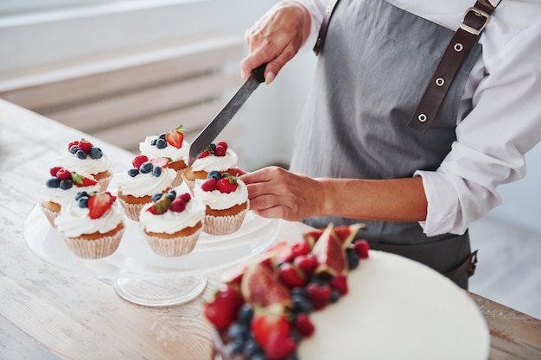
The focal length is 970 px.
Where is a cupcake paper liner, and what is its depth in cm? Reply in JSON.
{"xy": [94, 245], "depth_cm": 107.8}
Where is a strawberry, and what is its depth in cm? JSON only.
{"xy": [223, 307], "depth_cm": 83.3}
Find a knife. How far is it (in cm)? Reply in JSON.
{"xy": [225, 114], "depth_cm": 117.9}
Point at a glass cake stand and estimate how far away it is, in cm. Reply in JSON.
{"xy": [153, 267], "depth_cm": 108.2}
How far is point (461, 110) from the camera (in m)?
1.18
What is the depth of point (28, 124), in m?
1.54
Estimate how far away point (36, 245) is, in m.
1.10
